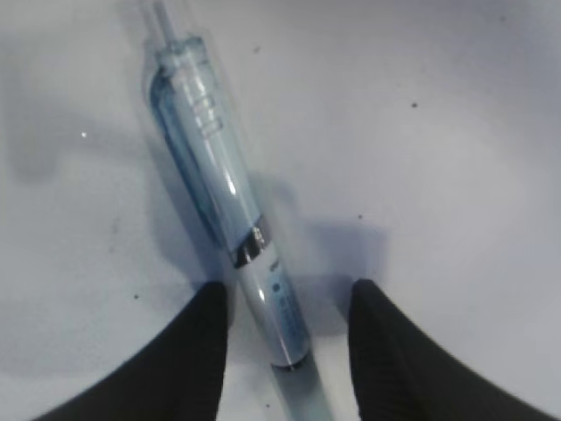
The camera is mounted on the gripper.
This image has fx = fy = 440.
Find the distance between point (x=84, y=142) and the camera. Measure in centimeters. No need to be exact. 10 cm
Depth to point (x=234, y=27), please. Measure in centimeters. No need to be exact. 9 cm
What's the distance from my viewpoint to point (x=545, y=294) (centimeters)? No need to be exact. 13 cm
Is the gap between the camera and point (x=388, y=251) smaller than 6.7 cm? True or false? false
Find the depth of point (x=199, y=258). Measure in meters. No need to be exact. 0.11 m
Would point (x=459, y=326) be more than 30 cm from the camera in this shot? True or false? false
